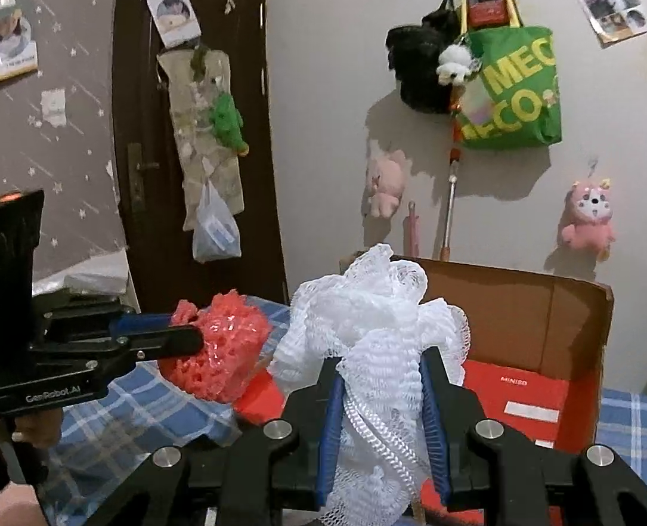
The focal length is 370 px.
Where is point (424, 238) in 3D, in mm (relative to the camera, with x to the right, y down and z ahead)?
(395, -96, 1411)

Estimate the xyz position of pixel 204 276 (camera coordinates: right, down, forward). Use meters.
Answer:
(-0.532, 0.058, 1.586)

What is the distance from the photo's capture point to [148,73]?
1.206m

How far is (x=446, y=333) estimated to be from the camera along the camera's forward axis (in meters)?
0.115

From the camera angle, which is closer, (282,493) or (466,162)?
(282,493)

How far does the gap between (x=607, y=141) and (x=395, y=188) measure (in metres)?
0.788

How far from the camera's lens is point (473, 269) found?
17.06 inches

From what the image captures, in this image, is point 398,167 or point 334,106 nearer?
point 398,167

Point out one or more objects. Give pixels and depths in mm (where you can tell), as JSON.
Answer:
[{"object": "white mesh bath pouf", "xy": [377, 325]}, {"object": "dark door", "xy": [192, 123], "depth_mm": 1389}]

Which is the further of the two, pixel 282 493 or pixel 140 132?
pixel 140 132

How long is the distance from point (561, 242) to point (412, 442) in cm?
124.1

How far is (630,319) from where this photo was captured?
37.28 inches

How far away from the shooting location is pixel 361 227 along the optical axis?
1593mm

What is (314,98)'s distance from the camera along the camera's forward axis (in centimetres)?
154.7

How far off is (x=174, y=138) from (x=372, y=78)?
835 mm

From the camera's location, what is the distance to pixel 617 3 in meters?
0.658

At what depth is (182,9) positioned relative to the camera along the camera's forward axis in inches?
48.48

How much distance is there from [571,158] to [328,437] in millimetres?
1244
